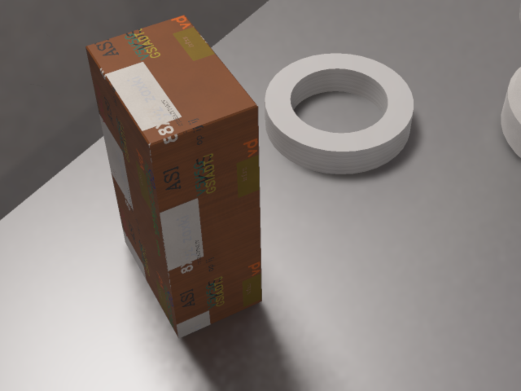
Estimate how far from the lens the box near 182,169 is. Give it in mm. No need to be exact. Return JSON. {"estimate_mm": 444}
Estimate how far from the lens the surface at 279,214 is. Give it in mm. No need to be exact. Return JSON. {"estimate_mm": 618}
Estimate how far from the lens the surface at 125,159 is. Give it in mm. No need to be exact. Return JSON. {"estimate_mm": 489}
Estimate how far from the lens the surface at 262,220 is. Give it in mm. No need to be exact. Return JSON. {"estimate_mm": 615}
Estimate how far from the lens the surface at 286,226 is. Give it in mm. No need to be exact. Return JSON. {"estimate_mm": 611}
